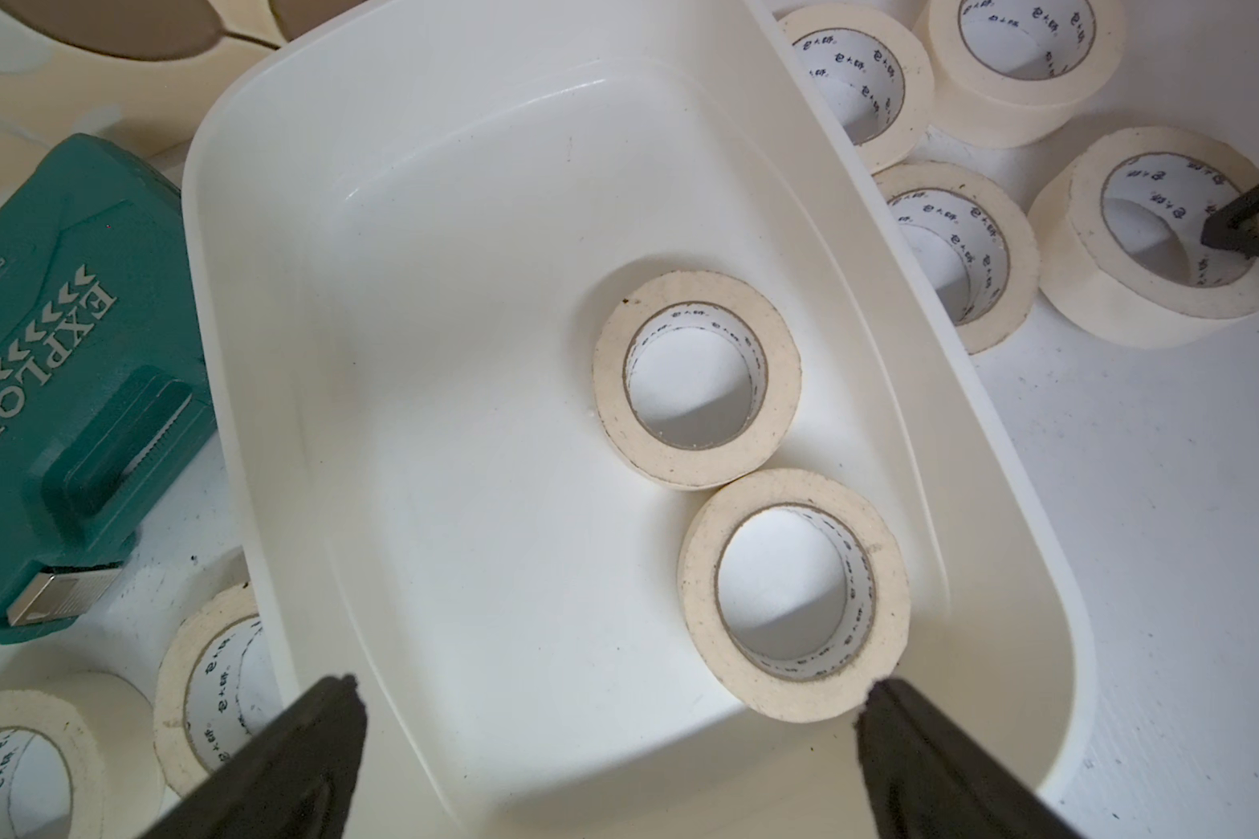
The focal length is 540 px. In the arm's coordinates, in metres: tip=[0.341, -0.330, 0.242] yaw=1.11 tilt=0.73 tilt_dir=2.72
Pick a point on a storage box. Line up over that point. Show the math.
Storage box: pixel (429, 172)
Going straight down, the gripper lands at: (626, 600)
Offset right in the picture: about -0.135 m
Offset up in the picture: about 0.265 m
Picture right, in the arm's axes = (cos(yaw), sin(yaw)) = (cos(1.11), sin(1.11)) = (0.445, 0.896)
Picture up, in the arm's axes = (-sin(yaw), cos(yaw)) = (-0.896, 0.445)
Move = offset right * picture right + offset up * picture up = -0.135 * (0.445, 0.896) + 0.265 * (-0.896, 0.445) = (-0.298, -0.003) m
Target = tip + move = (0.341, -0.330) + (-0.298, -0.003) = (0.043, -0.333) m
Distance to move = sqrt((-0.298)^2 + (-0.003)^2) = 0.298 m
Lined up to begin with (within 0.02 m)? 0.298 >= 0.02, so no
